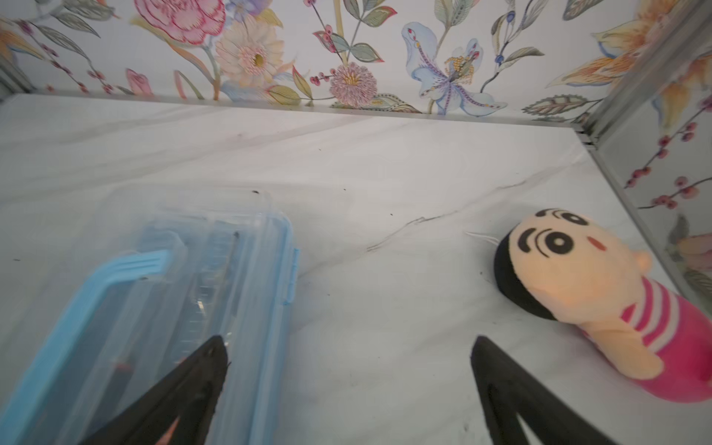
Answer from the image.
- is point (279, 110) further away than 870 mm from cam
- no
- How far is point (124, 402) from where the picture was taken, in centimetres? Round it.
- 20 cm
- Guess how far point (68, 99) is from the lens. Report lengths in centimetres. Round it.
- 50 cm
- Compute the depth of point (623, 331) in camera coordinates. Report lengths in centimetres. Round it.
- 21 cm
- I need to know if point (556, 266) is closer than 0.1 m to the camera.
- no
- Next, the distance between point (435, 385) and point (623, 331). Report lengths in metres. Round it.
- 0.16 m
